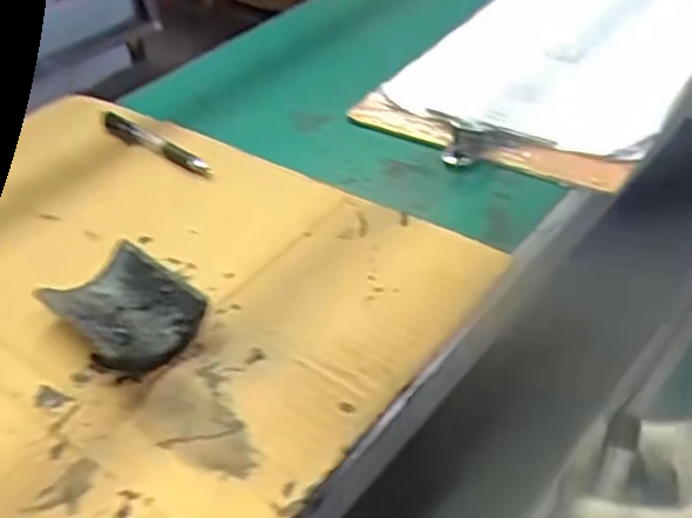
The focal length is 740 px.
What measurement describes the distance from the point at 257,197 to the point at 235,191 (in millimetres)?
21

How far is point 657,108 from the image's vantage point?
1.109 meters

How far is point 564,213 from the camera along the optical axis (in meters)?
0.507

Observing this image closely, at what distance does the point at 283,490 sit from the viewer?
0.353 meters

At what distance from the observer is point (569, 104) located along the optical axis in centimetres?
113.4

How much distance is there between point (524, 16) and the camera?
0.977 meters

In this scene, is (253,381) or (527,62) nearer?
(253,381)

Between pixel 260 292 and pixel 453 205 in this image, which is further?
pixel 453 205

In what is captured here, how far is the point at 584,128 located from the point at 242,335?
3.021 feet

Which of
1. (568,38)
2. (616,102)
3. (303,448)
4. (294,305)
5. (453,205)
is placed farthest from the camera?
(616,102)

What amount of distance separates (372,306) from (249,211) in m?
0.144

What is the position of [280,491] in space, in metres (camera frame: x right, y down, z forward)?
(-0.031, 0.111, 0.353)

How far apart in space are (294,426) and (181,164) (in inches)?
11.61

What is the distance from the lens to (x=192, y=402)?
40.0cm

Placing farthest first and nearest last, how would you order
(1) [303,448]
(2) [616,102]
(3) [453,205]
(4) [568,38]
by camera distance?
(2) [616,102] > (4) [568,38] > (3) [453,205] > (1) [303,448]

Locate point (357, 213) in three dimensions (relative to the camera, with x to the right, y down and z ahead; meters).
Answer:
(0.008, -0.032, 0.525)

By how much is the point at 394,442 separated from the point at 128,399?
5.85 inches

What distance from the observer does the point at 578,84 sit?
1084 mm

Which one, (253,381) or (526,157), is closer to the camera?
(253,381)

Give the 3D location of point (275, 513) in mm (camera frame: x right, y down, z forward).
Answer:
(-33, 118, 343)

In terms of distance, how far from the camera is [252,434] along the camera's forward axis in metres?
0.381

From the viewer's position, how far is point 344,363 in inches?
16.17

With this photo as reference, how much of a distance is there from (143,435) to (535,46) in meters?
0.845
